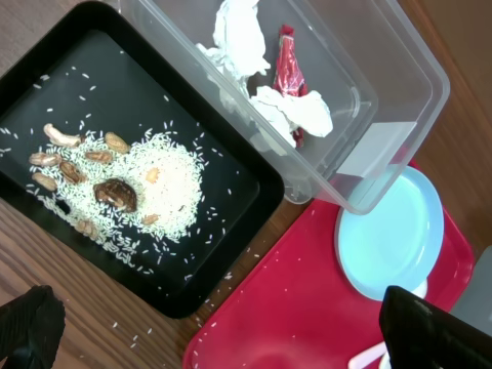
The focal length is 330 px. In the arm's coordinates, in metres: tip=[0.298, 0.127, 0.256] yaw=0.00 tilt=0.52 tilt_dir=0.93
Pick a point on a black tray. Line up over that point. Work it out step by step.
Black tray: at (142, 95)
Spot straight below the gripper: (137, 207)
Offset right in the picture ≈ 0.005 m
Offset up in the picture ≈ 0.113 m
Picture right, in the arm's axes = (cos(yaw), sin(yaw)) = (cos(0.00), sin(0.00)) = (1.000, 0.000)
Picture up, in the arm's axes = (-sin(yaw), cos(yaw)) = (0.000, 1.000)
Move = offset right × picture right + offset up × picture up = 0.005 × (1.000, 0.000) + 0.113 × (0.000, 1.000) = (0.005, 0.113) m
Goal = tip + move = (0.298, 0.127) + (0.005, 0.113) = (0.303, 0.240) m
Length of the move = √(0.005² + 0.113²) = 0.113 m
Lined up before moving (within 0.02 m)? 0.113 ≥ 0.02, so no
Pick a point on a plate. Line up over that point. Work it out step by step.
Plate: at (388, 242)
Spot straight below the gripper: (137, 207)
Offset right in the picture ≈ 0.343 m
Offset up in the picture ≈ -0.059 m
Picture right, in the arm's axes = (cos(yaw), sin(yaw)) = (cos(0.00), sin(0.00)) = (1.000, 0.000)
Picture up, in the arm's axes = (-sin(yaw), cos(yaw)) = (0.000, 1.000)
Move = offset right × picture right + offset up × picture up = 0.343 × (1.000, 0.000) + (-0.059) × (0.000, 1.000) = (0.343, -0.059) m
Goal = tip + move = (0.298, 0.127) + (0.343, -0.059) = (0.641, 0.068) m
Length of the move = √(0.343² + (-0.059)²) = 0.348 m
Lined up before moving (within 0.02 m)? 0.348 ≥ 0.02, so no
